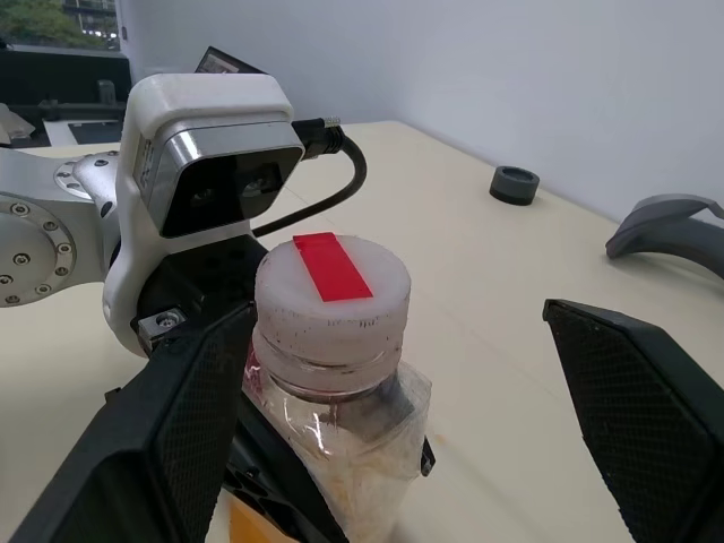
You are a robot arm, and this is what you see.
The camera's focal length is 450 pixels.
the spot at column 373, row 250 or the spot at column 647, row 403 nearer to camera
The spot at column 647, row 403
Not the pixel distance, the real one: how far is the spot at column 647, row 403 from the spot at column 373, row 250? Roughly is fine.
About 0.08 metres
Estimate the distance between the camera and the spot at column 665, row 511. Roughly is fine.
About 0.06 metres
In this picture, how far from the camera is the spot at column 354, row 300? Roughly is fine.
About 0.11 metres
The spot at column 346, row 463 is less than 0.16 metres from camera, true?
Yes
Which is nearer in depth, the spot at column 205, row 148 or the spot at column 570, row 203?
The spot at column 205, row 148
